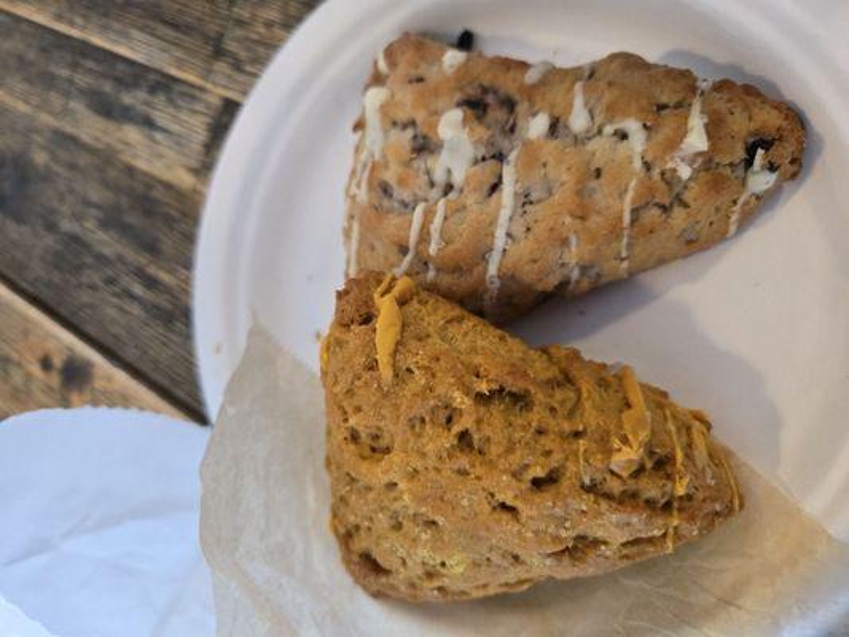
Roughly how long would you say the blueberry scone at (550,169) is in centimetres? 11.5
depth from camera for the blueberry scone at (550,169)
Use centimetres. 33.3
